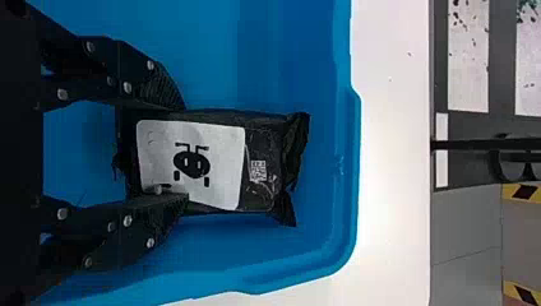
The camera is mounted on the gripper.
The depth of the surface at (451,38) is 1.5 metres.
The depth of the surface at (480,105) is 1.6 metres.
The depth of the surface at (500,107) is 1.7 metres.
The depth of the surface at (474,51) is 1.5 metres.
